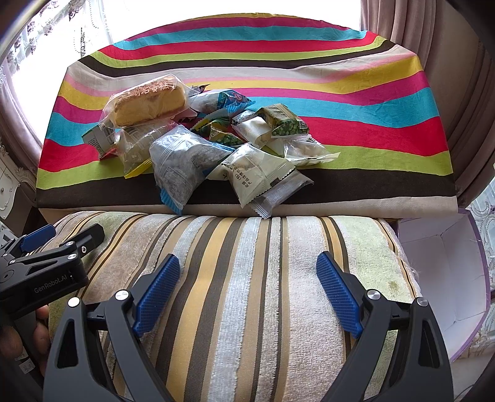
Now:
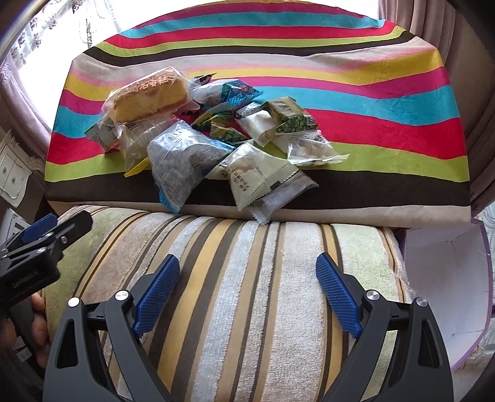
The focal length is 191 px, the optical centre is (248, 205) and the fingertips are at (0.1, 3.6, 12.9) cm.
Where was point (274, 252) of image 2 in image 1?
[280, 239]
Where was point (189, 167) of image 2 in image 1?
[191, 167]
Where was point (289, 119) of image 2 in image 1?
[283, 123]
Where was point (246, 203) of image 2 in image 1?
[248, 200]
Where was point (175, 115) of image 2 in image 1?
[174, 121]
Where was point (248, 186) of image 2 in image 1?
[250, 183]
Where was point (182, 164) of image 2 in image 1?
[185, 164]
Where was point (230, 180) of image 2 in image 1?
[232, 178]
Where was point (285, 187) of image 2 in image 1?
[283, 183]
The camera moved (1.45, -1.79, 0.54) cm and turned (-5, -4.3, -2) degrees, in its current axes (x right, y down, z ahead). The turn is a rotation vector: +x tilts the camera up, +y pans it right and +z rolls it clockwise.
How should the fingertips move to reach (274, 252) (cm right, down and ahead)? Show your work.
Same point in image 1: (280, 239)
Lens distortion: small
Without the rotation = (280, 239) rotated by (5, 4.3, 2) degrees = (294, 224)
Shift in y = 224 − 252 = -28 px
Pixels from centre = 224 − 205 = 19 px
Depth = (focal length × move down − pixels from centre × move ahead) / shift = (191 × (-1.79) − 19 × 0.54) / (-28) = (-341.89 − 10.26) / (-28) = -352.15 / (-28) = 12.6 cm
Right of the camera = (x − centre x) × depth / focal length = (274 − 248) × 12.6 / 191 = 1.7 cm
Down from the camera = (y − centre y) × depth / focal length = (252 − 205) × 12.6 / 191 = 3.1 cm
Offset = (right, down, depth) − fingertips = (1.7, 3.1, 12.6) − (0.1, 3.6, 12.9) = (1.6, -0.5, -0.3) cm
Between the fingers? yes
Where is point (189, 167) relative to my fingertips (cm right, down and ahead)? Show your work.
Same point in image 1: (191, 167)
Lens distortion: small
Without the rotation = (191, 167) rotated by (5, 4.3, 2) degrees = (207, 148)
Shift in y = 148 − 167 = -19 px
Pixels from centre = 148 − 205 = -57 px
Depth = (focal length × move down − pixels from centre × move ahead) / shift = (191 × (-1.79) − (-57) × 0.54) / (-19) = (-341.89 − (-30.78)) / (-19) = -311.11 / (-19) = 16.4 cm
Right of the camera ≈ -5.3 cm
Down from the camera ≈ -3.4 cm
Offset = (right, down, depth) − fingertips = (-5.3, -3.4, 16.4) − (0.1, 3.6, 12.9) = (-5.4, -7.0, 3.5) cm
Between the fingers? no
